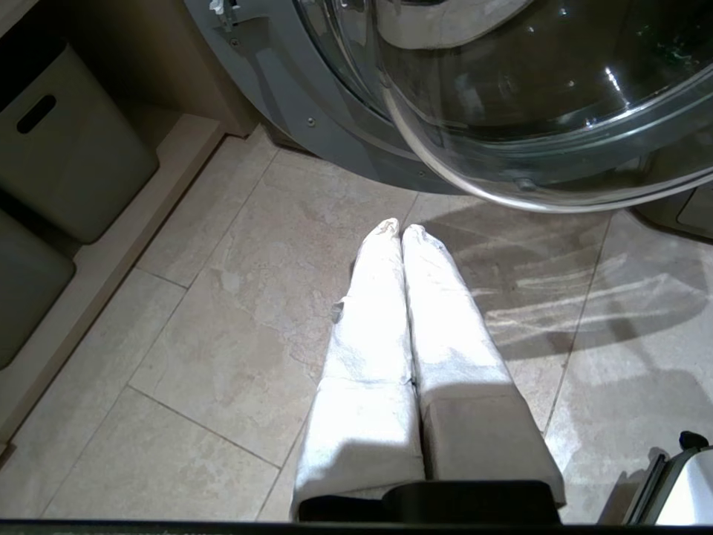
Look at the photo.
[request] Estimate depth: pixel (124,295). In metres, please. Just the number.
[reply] 0.979
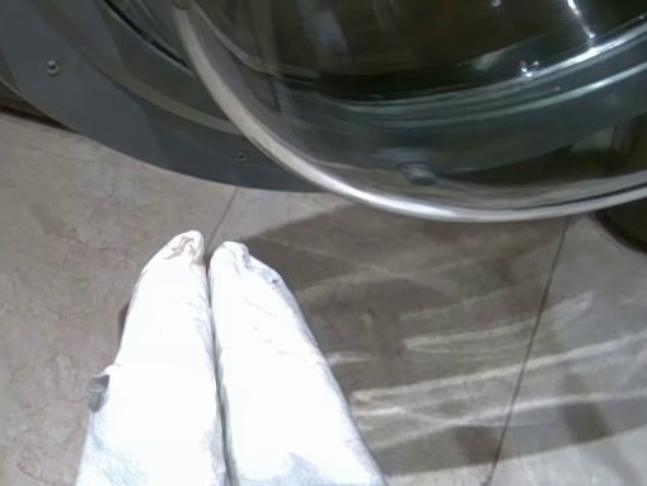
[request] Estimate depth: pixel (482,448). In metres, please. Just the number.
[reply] 0.786
